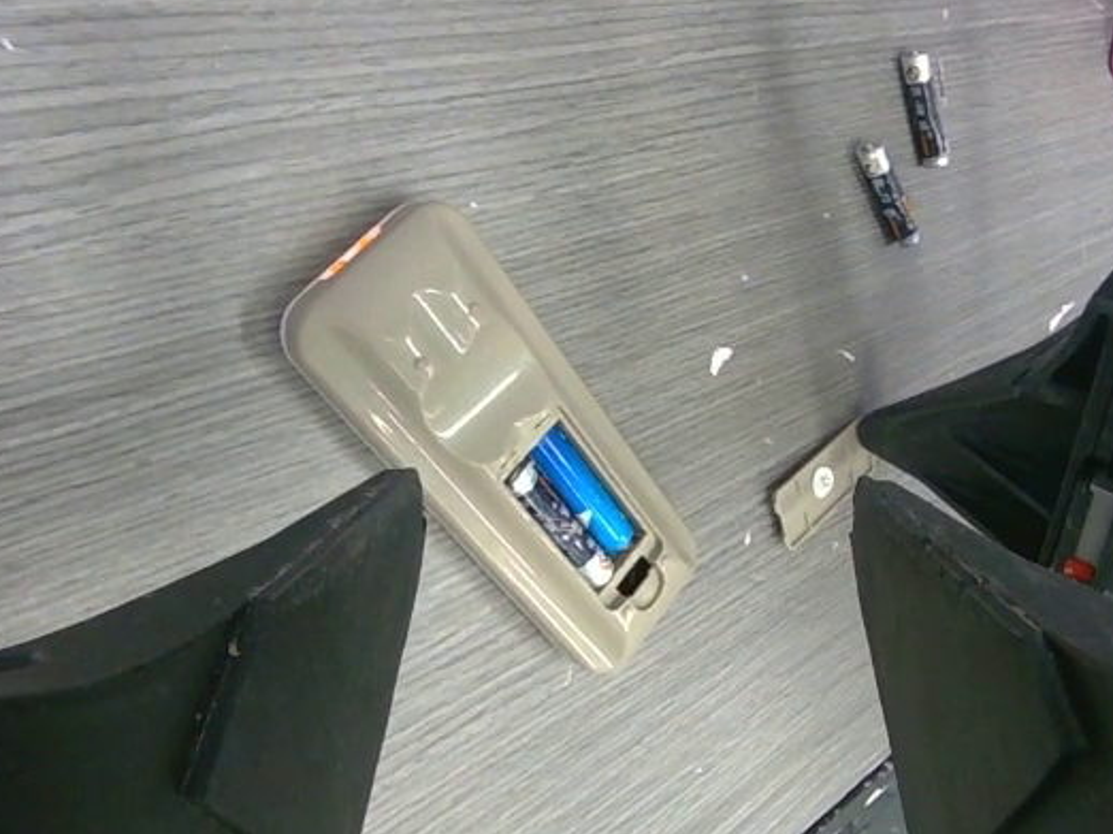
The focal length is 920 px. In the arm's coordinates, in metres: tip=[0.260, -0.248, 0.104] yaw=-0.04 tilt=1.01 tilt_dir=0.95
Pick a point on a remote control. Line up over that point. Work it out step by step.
Remote control: at (482, 429)
Where the gripper would land: (420, 440)
Offset right in the picture ~ 0.015 m
Offset up in the picture ~ 0.002 m
Picture right, in the arm's axes = (cos(yaw), sin(yaw)) = (cos(-0.04), sin(-0.04)) = (0.999, -0.040)
Picture up, in the arm's axes = (-sin(yaw), cos(yaw)) = (0.040, 0.999)
Move = offset right * picture right + offset up * picture up = 0.015 * (0.999, -0.040) + 0.002 * (0.040, 0.999) = (0.015, 0.001) m
New position = tip + move = (0.260, -0.248) + (0.015, 0.001) = (0.275, -0.247) m
Distance to move = sqrt(0.015**2 + 0.001**2) = 0.015 m
Lined up already (within 0.02 m)? 0.015 < 0.02, so yes
